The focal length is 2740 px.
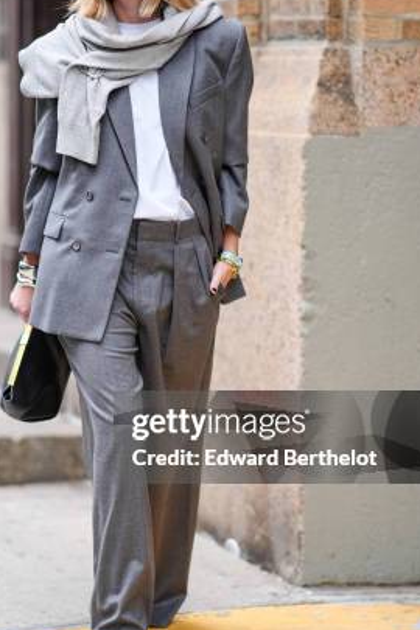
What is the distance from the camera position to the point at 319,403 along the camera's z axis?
28.6 ft

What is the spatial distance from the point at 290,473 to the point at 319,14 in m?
1.48

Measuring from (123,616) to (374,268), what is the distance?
183 cm

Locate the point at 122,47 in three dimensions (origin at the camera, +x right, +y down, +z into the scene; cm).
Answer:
(-24, -72, 736)

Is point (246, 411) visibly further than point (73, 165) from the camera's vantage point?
Yes

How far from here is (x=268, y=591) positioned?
28.8ft

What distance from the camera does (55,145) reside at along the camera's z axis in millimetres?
7480

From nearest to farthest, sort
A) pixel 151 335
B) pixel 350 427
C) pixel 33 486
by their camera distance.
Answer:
pixel 151 335 → pixel 350 427 → pixel 33 486

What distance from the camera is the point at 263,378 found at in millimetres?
9070

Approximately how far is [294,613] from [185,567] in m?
0.58

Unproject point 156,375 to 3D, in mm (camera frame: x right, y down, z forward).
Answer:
(-147, 166, 7496)

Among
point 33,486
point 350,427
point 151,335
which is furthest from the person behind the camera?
point 33,486

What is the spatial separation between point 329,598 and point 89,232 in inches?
74.7

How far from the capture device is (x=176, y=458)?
302 inches

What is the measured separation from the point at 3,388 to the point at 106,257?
563 mm

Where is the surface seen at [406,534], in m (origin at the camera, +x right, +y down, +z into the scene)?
(0.64, 0.71, 8.94)

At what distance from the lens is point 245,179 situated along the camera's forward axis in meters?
7.61

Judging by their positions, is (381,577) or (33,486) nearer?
(381,577)

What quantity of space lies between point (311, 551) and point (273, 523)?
0.32 meters

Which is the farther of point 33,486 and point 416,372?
point 33,486

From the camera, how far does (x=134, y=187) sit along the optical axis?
24.1 ft

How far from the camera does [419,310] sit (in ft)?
28.8

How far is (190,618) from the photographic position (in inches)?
325
